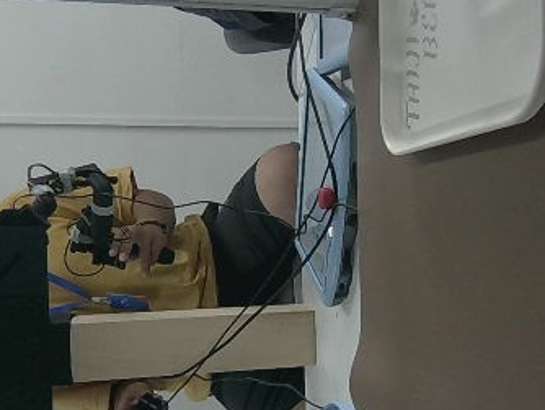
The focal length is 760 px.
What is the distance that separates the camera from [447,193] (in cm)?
47.0

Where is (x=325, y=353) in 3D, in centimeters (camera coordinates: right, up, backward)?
(8.3, -23.4, -118.0)

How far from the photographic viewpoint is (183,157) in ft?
8.222

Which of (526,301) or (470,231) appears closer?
(526,301)

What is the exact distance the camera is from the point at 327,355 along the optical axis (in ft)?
3.833

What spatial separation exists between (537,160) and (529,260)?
5.0 cm

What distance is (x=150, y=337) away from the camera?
1.207 meters

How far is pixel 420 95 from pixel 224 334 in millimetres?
781

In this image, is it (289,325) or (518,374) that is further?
(289,325)

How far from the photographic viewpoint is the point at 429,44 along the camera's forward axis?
1.612 ft

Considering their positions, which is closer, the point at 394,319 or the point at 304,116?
the point at 394,319

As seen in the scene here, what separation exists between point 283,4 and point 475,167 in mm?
261

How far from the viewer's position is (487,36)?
0.413 m

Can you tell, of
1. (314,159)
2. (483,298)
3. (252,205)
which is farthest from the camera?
(252,205)

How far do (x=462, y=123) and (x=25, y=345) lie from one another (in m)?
0.922

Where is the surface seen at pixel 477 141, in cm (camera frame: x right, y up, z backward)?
(11.6, 3.6, -42.9)

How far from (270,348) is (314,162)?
33.0 cm

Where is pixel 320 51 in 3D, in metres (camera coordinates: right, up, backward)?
(0.068, 0.214, -1.072)

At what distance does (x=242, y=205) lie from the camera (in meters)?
1.513

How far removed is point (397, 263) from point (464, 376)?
12.9cm

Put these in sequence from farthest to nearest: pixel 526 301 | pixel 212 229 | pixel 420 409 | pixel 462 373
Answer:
pixel 212 229 > pixel 420 409 > pixel 462 373 > pixel 526 301

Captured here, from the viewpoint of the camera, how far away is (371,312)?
24.67 inches

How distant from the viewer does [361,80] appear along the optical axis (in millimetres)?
632
